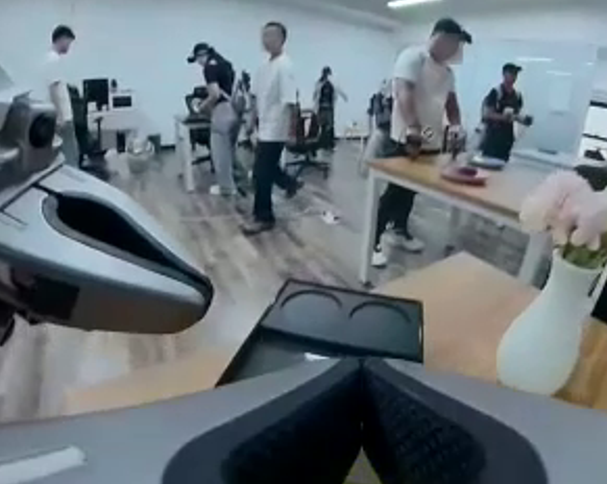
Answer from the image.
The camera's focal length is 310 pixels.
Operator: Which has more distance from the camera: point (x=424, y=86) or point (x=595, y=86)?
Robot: Point (x=595, y=86).
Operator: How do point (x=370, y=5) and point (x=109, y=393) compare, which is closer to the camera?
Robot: Point (x=109, y=393).
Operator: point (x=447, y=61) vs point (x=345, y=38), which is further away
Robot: Point (x=345, y=38).
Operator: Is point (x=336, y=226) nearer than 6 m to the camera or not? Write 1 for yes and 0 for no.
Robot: 1
